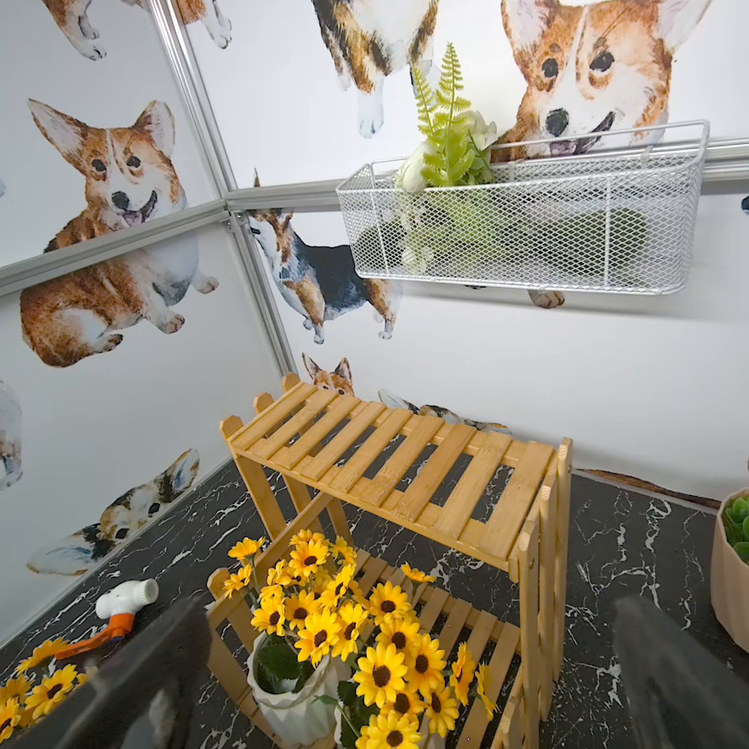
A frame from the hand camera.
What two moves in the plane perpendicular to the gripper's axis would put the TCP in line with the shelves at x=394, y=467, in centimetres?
1.6 cm to the left, 11.4 cm down
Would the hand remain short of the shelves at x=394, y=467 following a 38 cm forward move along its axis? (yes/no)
no
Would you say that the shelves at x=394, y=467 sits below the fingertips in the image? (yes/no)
no
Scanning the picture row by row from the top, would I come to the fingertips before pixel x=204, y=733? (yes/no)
yes
